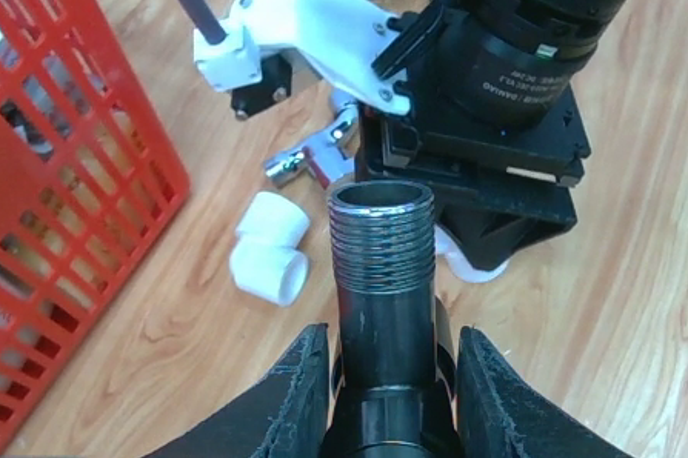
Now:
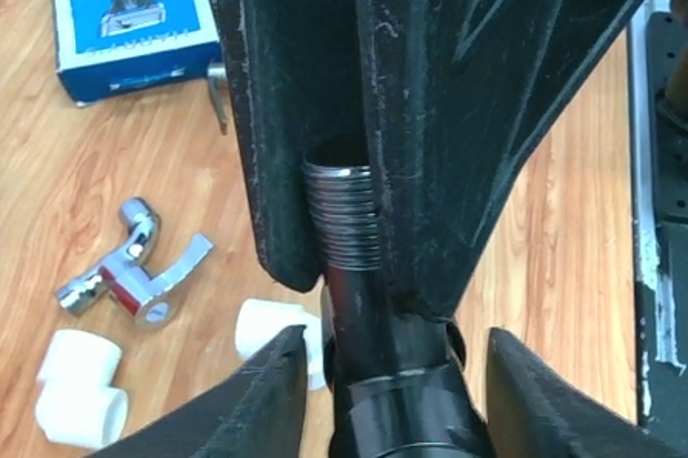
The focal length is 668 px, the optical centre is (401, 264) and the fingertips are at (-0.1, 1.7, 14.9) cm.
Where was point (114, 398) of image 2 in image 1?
[296, 261]
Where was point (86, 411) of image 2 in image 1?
[272, 268]
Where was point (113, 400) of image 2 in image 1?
[295, 262]
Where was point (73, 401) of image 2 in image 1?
[262, 258]
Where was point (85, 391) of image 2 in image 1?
[274, 250]
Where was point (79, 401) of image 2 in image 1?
[267, 259]
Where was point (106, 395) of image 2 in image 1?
[291, 257]
